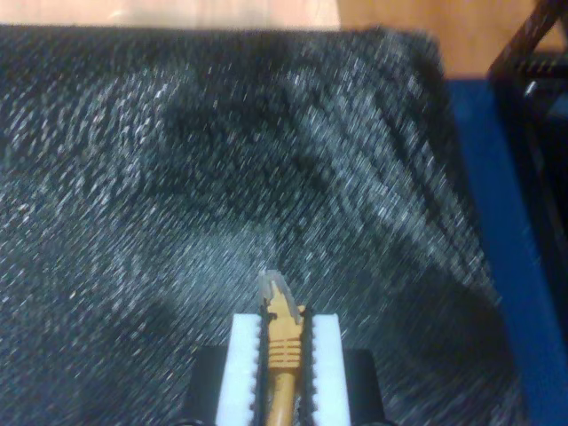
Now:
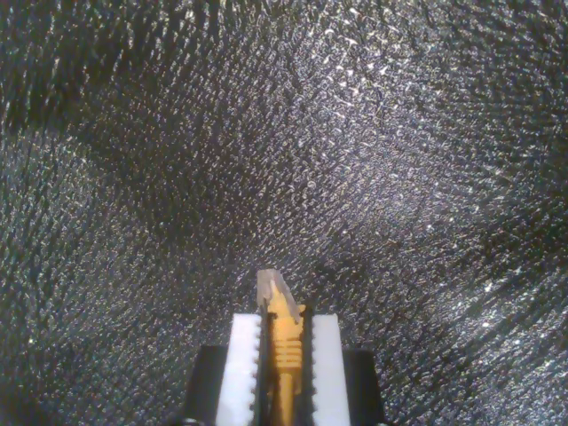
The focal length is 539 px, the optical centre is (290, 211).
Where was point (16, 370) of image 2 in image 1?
out of view
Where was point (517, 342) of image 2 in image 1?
out of view
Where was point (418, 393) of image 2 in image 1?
out of view
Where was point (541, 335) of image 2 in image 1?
out of view
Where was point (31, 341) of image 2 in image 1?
out of view
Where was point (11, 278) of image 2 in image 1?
out of view
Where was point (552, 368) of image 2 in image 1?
out of view
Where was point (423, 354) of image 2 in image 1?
out of view
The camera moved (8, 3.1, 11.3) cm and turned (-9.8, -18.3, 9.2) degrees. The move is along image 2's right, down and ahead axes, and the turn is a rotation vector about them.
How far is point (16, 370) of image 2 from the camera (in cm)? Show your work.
In image 1: out of view, so can't triangulate
Depth by eye ≈ 36.4 cm
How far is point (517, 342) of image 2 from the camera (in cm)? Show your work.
In image 1: out of view, so can't triangulate
Depth by eye ≈ 29.6 cm
